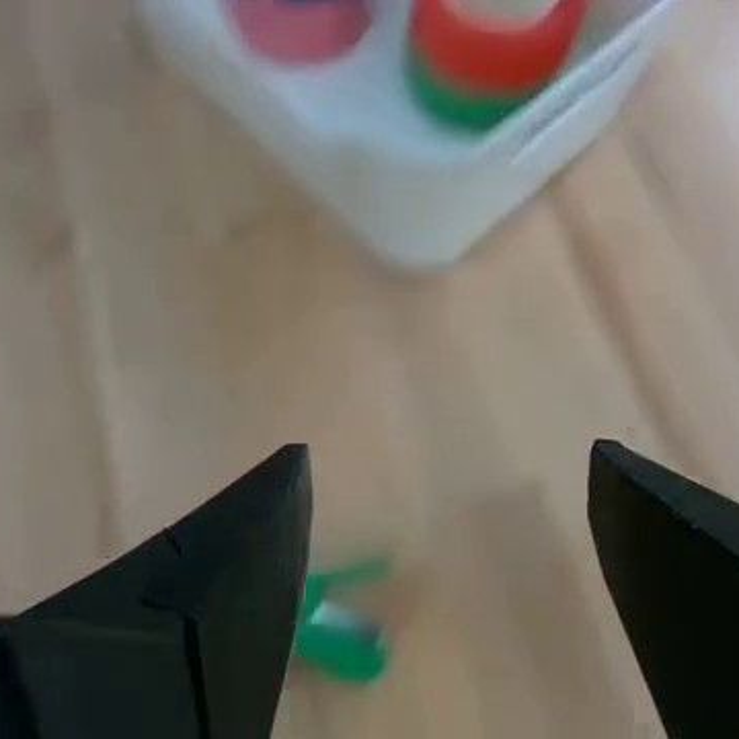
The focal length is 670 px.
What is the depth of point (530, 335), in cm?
23.9
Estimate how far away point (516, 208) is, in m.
0.256
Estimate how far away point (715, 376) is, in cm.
23.3
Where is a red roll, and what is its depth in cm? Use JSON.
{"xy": [493, 60], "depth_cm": 22.6}
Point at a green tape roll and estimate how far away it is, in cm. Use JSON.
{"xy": [460, 109], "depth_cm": 25.2}
